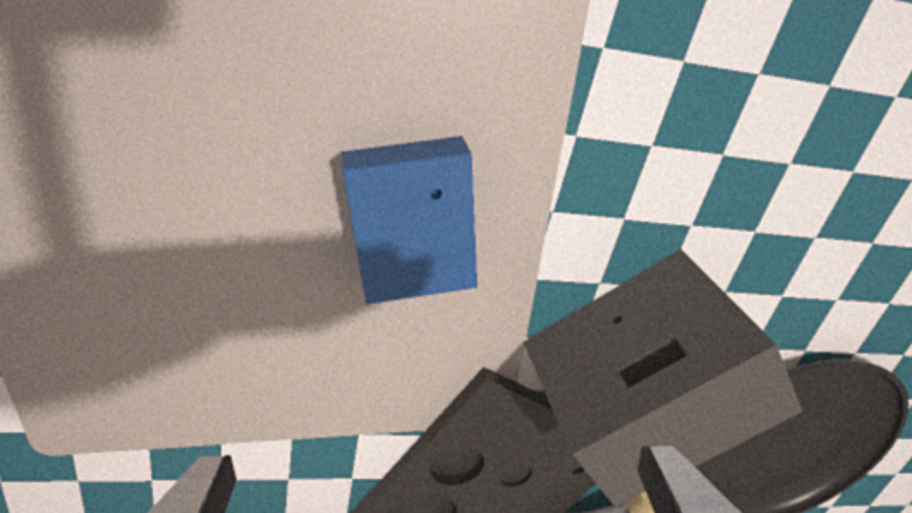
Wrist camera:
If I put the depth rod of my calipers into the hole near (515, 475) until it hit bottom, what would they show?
approx. 0.4 centimetres
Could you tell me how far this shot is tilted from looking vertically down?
approx. 33 deg
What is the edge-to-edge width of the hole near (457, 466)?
approx. 3.3 centimetres
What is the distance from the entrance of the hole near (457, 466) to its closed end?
approx. 0.7 centimetres
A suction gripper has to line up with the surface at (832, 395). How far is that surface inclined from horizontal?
approx. 0 deg
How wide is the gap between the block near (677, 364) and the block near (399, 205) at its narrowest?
approx. 6.0 centimetres
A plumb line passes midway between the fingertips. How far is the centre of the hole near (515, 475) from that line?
approx. 20.4 centimetres
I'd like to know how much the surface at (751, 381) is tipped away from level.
approx. 0 deg
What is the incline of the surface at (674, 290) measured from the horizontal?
approx. 90 deg
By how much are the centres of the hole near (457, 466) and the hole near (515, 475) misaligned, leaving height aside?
approx. 3.9 centimetres
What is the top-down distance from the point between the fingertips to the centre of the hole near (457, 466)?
approx. 18.0 centimetres
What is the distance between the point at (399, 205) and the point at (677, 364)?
approx. 13.9 centimetres
